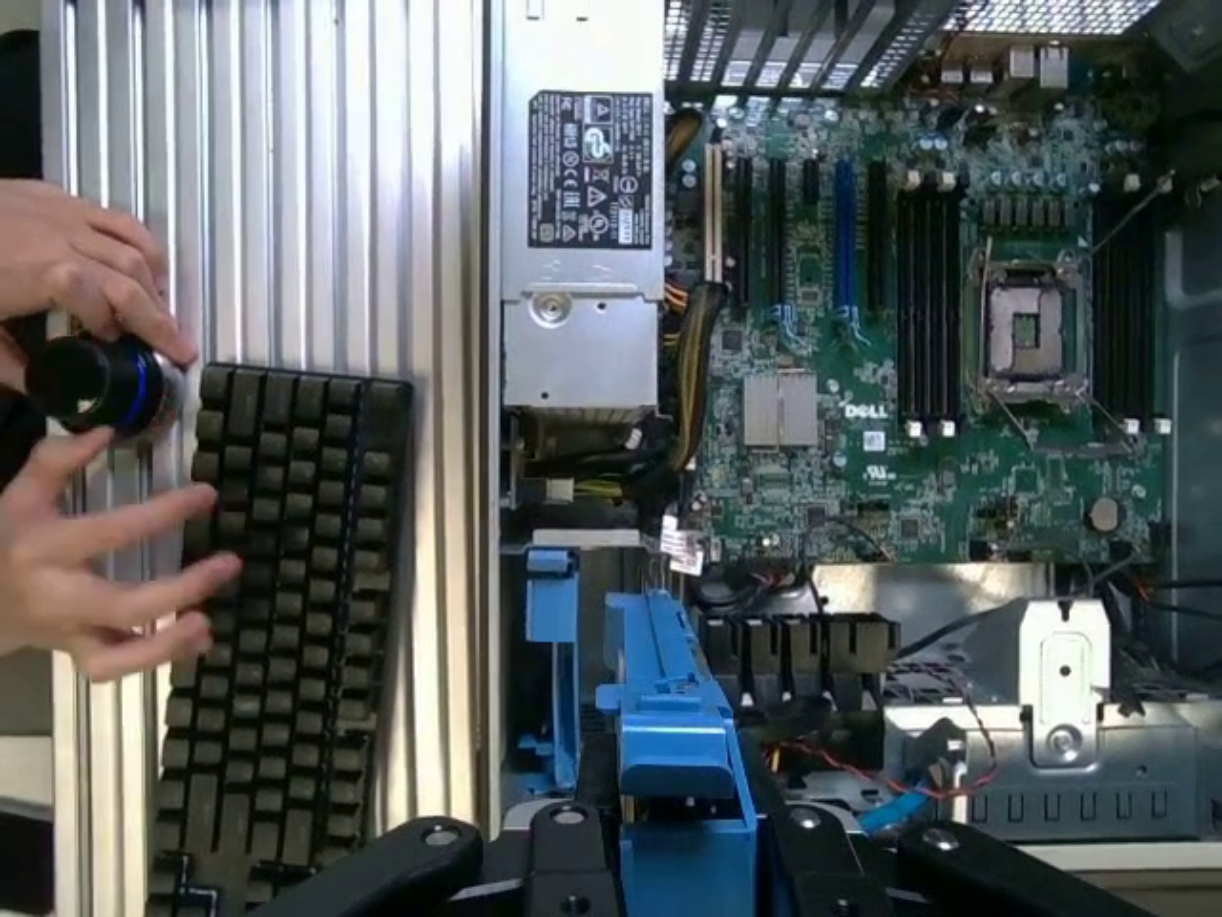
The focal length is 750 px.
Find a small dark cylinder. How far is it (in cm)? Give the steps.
Pixel: (104, 383)
Opposite edges: (100, 426), (103, 340)
Size in the image = √((103 − 100)² + (426 − 340)²) = 86 px
Real size ≈ 4.9 cm
Depth = focal length × real size / size in the image = 750 × 4.9 / 86 = 42.7 cm
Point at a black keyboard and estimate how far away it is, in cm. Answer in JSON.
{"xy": [289, 612], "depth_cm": 43.6}
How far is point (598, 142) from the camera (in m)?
0.307
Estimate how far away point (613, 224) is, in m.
0.307
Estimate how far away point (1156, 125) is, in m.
0.464
